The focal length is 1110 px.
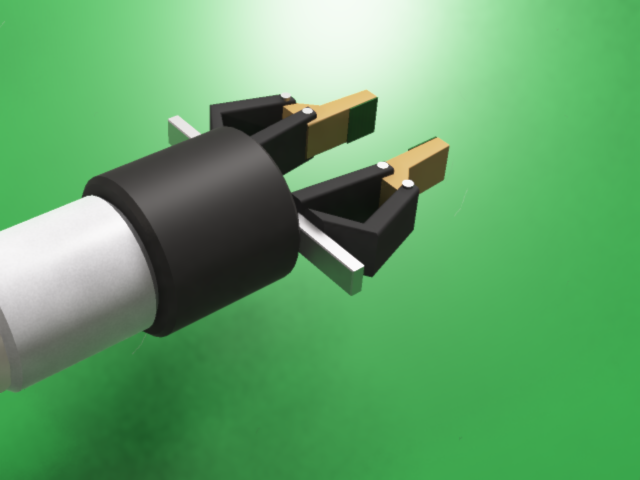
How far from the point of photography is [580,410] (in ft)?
1.81

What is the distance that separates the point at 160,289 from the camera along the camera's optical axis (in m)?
0.40

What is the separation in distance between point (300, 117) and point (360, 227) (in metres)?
0.08

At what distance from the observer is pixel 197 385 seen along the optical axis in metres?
0.52

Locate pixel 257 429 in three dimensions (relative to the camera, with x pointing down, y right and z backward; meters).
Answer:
(0.088, -0.029, -0.515)

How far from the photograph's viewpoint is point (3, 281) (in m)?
0.37

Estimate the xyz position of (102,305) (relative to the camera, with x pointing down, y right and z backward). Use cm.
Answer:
(2.3, -7.5, -38.6)

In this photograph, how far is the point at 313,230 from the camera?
0.43m

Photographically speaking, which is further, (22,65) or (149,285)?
(22,65)

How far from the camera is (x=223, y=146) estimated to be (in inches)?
16.64

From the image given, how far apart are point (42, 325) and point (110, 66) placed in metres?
0.24

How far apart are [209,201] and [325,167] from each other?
7.21 inches

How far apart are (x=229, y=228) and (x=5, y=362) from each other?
9.2cm

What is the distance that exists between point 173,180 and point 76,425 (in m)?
0.15

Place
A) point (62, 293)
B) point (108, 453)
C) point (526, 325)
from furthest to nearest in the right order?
point (526, 325) → point (108, 453) → point (62, 293)

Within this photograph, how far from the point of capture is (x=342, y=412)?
526mm

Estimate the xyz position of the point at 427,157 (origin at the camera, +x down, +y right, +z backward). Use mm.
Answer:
(-35, 45, -466)

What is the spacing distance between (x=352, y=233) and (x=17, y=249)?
124mm

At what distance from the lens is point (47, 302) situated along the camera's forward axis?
0.37 metres

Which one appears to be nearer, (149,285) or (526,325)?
(149,285)

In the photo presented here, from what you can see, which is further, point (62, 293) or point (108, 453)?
point (108, 453)

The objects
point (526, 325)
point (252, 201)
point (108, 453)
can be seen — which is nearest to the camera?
point (252, 201)

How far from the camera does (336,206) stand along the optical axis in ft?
1.47
